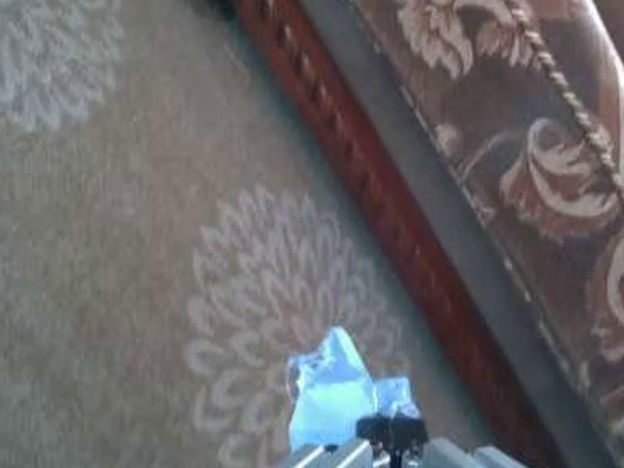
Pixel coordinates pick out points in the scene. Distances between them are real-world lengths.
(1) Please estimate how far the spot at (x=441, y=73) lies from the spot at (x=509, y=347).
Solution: About 38.1 cm
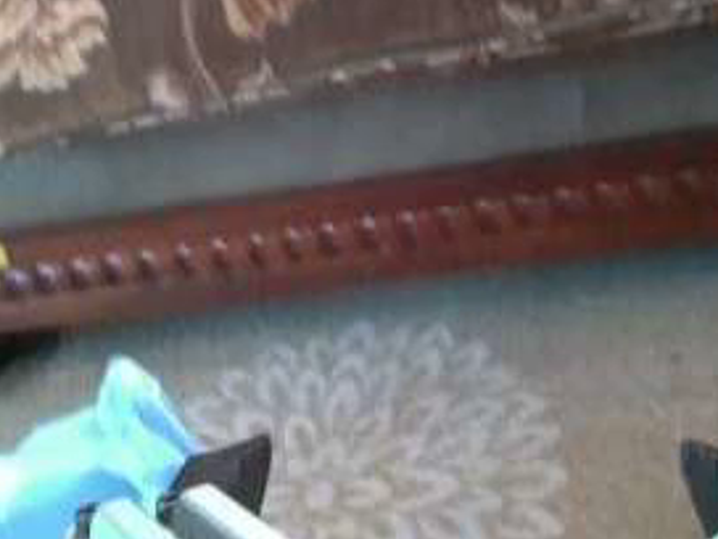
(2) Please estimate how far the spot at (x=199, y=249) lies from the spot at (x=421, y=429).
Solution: About 26.9 cm
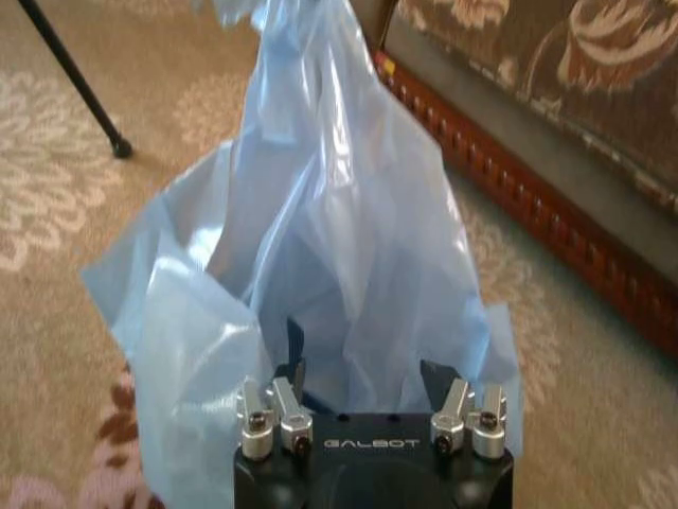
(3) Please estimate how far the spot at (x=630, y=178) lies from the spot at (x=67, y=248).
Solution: About 86.4 cm
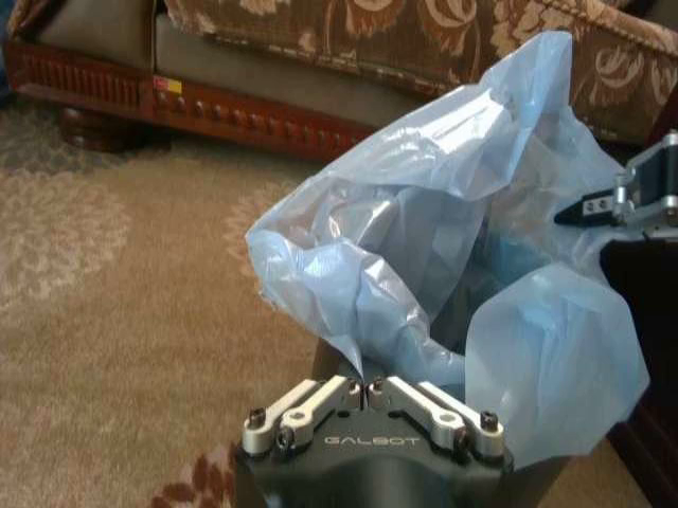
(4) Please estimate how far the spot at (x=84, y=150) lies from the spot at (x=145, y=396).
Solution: About 57.6 cm
